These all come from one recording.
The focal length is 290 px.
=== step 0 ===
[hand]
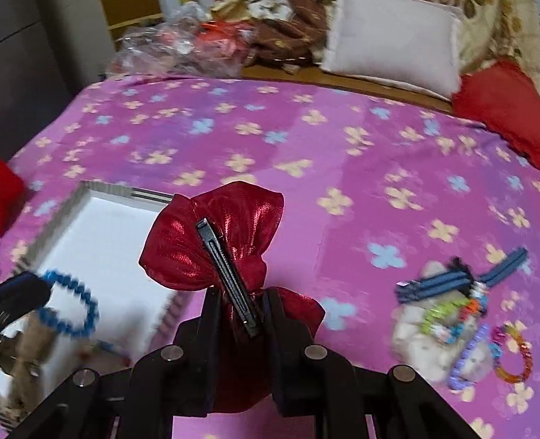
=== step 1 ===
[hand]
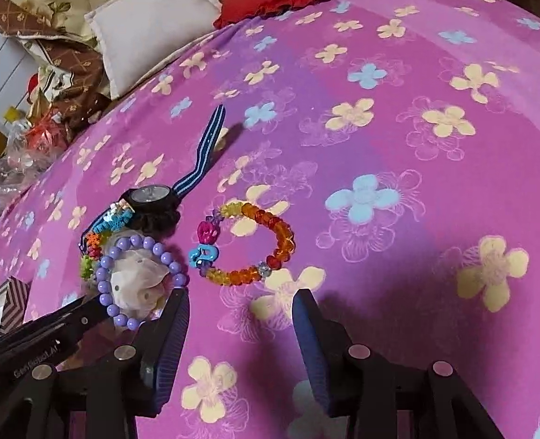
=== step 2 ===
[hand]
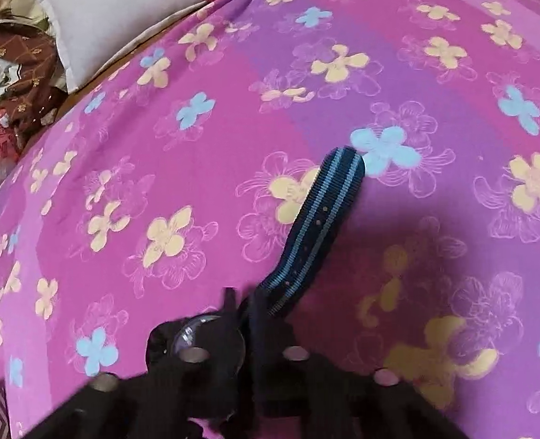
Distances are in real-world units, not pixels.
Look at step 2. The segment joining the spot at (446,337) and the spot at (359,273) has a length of 5.3 cm.
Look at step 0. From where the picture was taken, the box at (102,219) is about 35.1 cm away.
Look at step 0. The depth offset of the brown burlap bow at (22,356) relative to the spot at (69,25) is -84.9 cm.
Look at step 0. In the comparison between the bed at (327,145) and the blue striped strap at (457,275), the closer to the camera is the blue striped strap.
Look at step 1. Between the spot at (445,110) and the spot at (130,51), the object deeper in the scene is the spot at (130,51).
